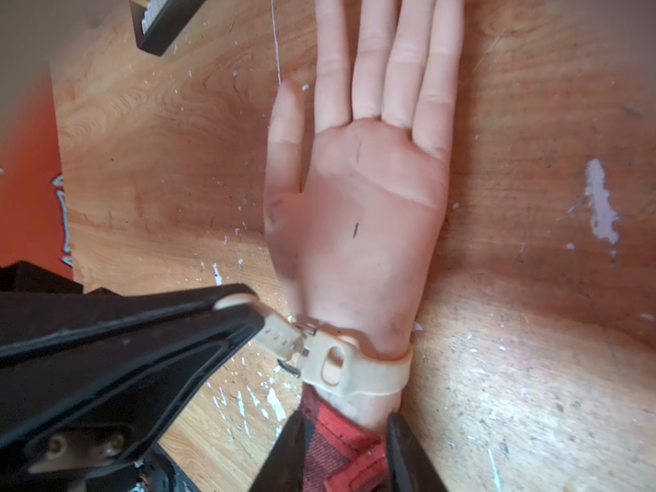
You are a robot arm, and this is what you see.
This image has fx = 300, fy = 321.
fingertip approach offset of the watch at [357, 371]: 0.025 m.
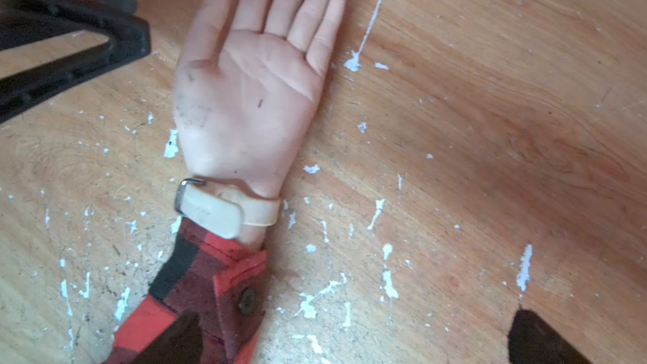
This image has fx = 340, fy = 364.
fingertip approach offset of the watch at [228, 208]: 0.085 m.
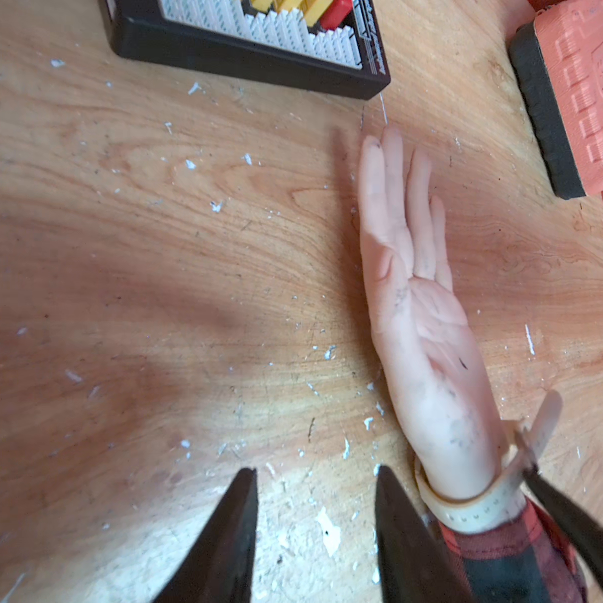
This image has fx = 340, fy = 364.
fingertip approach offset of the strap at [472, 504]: 0.041 m.
